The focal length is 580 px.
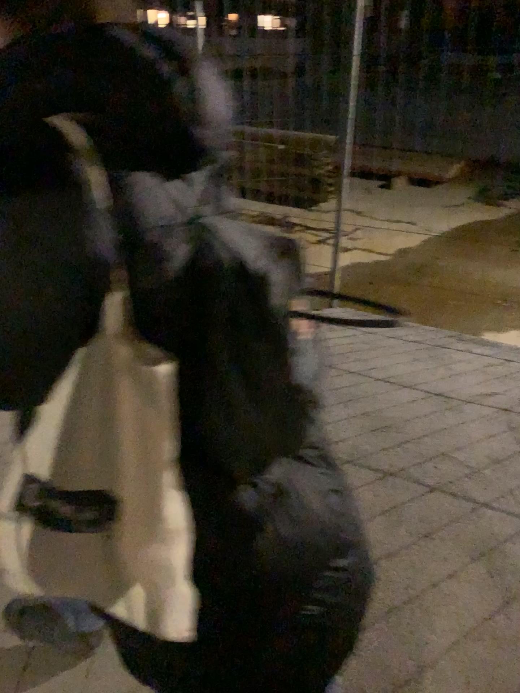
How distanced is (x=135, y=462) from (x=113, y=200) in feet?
1.06

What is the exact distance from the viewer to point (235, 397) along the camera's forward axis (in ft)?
2.74

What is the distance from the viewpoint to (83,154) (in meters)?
0.67

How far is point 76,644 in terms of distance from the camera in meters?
1.47

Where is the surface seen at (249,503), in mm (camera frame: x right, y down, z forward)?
(-15, 259, 904)

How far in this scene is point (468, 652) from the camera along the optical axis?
1.46 metres

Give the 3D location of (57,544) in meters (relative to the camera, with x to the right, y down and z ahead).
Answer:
(-0.26, 0.27, 0.75)

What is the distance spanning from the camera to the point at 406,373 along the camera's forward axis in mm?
2754

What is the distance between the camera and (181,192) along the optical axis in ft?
2.48

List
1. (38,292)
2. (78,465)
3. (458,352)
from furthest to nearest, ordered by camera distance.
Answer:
1. (458,352)
2. (78,465)
3. (38,292)

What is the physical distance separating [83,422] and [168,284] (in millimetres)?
205

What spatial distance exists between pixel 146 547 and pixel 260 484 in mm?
237

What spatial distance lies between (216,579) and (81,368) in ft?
1.31

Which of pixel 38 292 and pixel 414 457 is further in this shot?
pixel 414 457

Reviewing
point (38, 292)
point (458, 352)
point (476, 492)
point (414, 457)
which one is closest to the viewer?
point (38, 292)

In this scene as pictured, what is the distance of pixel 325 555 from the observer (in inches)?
38.3

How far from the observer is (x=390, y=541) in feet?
5.90

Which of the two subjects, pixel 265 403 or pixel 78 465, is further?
pixel 265 403

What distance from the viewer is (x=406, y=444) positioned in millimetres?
2256

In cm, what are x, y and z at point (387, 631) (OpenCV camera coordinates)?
(34, 77, 152)

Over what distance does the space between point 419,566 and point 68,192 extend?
1.52 meters

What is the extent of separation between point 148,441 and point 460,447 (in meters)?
1.78

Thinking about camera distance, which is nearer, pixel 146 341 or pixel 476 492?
pixel 146 341
